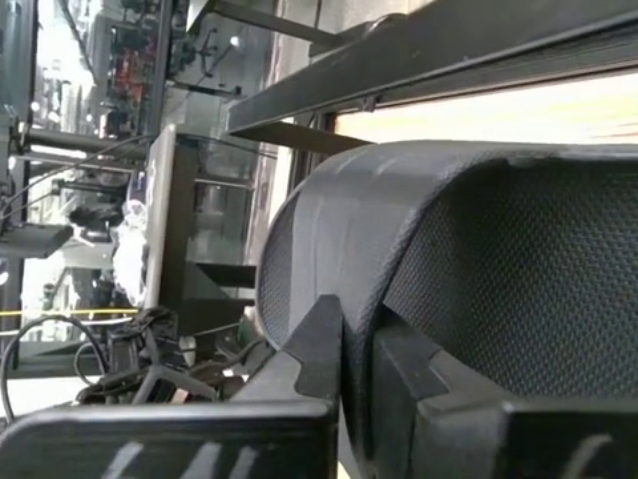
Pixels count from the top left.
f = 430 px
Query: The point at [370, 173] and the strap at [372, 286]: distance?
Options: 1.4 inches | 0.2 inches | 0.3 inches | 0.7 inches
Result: 1.4 inches
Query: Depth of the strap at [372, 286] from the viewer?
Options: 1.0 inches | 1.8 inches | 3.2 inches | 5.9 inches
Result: 3.2 inches
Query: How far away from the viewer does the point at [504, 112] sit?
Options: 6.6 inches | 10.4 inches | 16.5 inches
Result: 10.4 inches
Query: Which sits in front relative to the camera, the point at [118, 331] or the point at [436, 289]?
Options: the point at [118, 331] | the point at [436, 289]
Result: the point at [436, 289]
